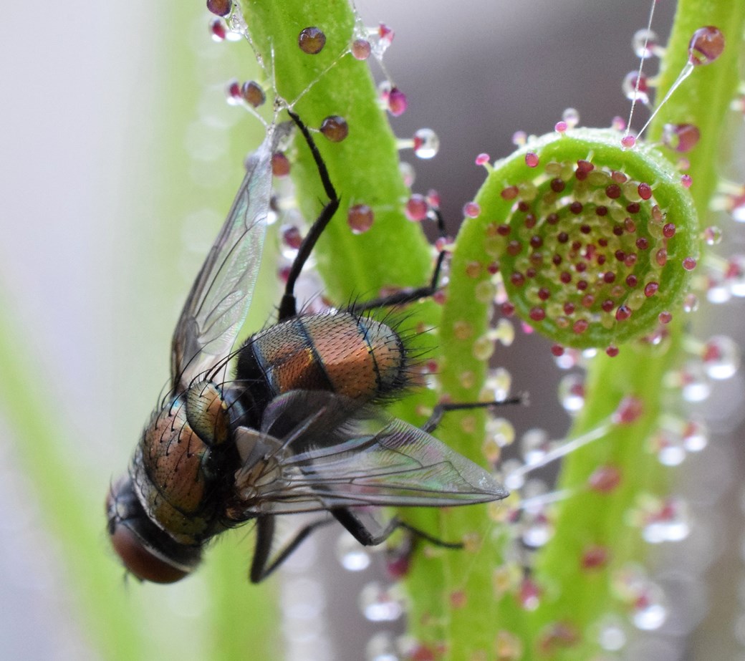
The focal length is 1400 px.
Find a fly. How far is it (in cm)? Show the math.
Location: (278, 412)
Endpoints: (252, 579), (311, 136)
Span in the image = sqrt((311 - 252)^2 + (579 - 136)^2) = 447 px
Physical span ≈ 1.1 cm
Distance = focal length * physical span / span in the image = 1400 * 1.1 / 447 = 3.4 cm
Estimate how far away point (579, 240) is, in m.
0.03
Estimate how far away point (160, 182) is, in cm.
4.2
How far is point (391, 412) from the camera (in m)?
0.03
